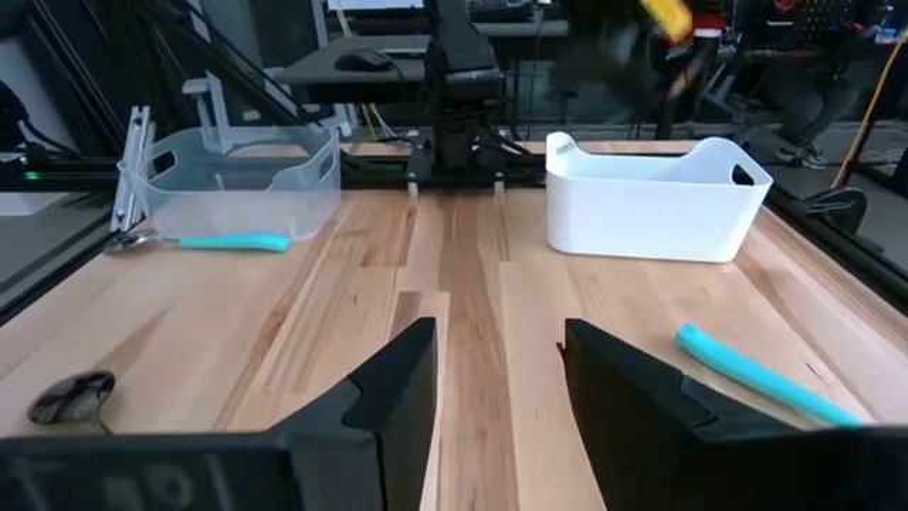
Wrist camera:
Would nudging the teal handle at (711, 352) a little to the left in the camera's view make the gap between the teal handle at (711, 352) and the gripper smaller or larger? Smaller
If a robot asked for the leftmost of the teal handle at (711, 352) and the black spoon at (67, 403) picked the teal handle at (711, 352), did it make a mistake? Yes
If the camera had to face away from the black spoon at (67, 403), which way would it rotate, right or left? Right
